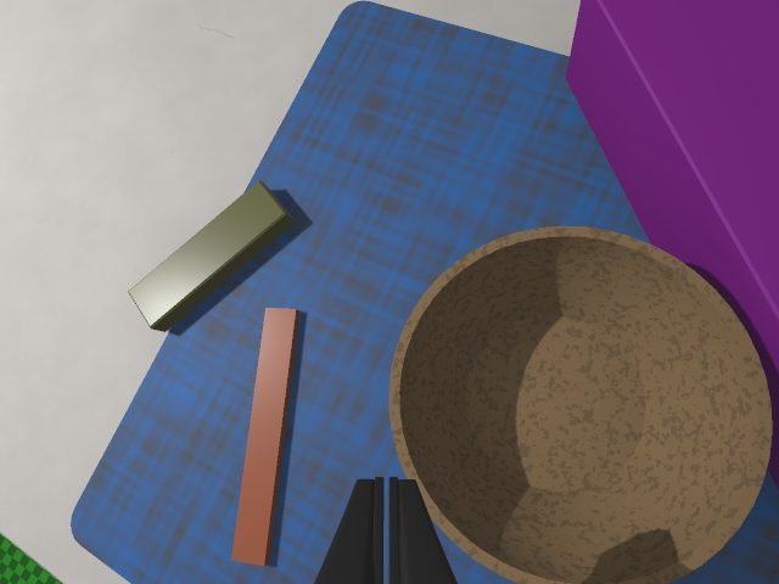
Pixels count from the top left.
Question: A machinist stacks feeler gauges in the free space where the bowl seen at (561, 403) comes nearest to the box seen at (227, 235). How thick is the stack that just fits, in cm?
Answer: About 8.5 centimetres.

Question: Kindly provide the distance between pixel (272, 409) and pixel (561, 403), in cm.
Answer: About 11.4 centimetres.

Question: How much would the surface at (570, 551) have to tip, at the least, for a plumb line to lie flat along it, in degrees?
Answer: About 22 deg.

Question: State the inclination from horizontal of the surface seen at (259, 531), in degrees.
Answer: About 0 deg.

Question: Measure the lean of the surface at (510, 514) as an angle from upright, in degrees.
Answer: About 29 deg.

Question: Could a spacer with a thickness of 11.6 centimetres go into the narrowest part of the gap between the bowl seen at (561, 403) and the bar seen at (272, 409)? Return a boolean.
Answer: False

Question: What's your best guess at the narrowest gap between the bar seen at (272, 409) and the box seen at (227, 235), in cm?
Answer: About 2.5 centimetres.

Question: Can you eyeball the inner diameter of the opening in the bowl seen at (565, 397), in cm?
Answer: About 9.9 centimetres.

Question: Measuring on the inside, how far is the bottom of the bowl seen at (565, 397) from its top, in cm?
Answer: About 4.0 centimetres.

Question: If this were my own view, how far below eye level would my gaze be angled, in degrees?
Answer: About 73 deg.

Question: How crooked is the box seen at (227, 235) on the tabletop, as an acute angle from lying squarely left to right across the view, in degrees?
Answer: About 38 deg.

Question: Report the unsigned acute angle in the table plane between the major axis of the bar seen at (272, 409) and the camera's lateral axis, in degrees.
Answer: About 85 deg.

